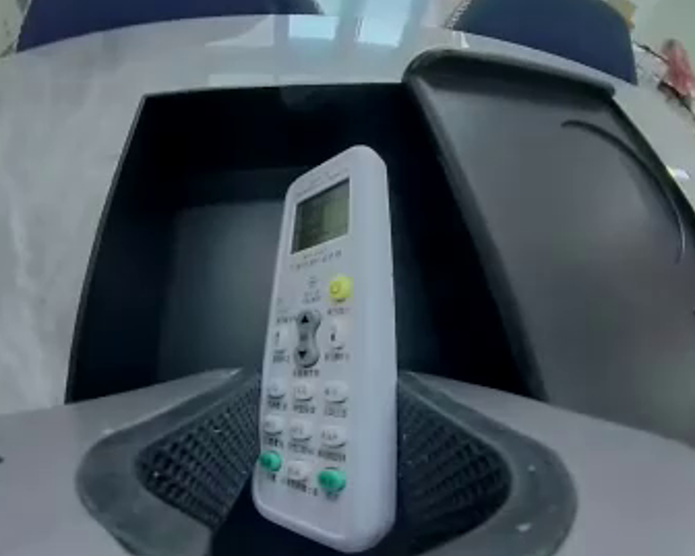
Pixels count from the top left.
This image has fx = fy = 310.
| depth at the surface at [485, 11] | 33.4 cm. |
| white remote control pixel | [327, 300] |
